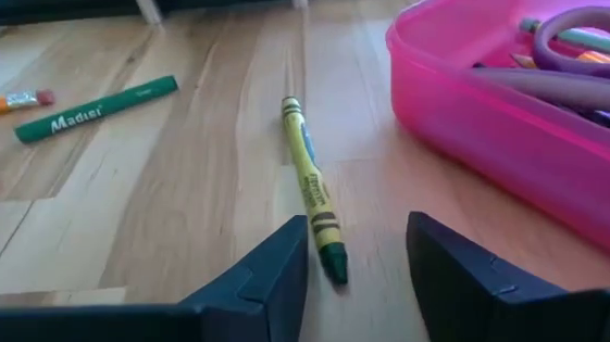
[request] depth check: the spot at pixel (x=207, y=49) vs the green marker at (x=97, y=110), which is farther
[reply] I'd go with the spot at pixel (x=207, y=49).
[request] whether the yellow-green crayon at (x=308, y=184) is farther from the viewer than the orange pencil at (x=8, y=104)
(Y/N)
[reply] N
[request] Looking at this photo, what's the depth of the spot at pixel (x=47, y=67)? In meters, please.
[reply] Close to 0.218 meters.
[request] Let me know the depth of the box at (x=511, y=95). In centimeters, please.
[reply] Roughly 10.1 centimeters.
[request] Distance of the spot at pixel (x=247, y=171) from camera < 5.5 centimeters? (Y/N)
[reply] N
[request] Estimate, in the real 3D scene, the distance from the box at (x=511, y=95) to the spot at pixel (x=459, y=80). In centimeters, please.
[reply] Roughly 1.6 centimeters.
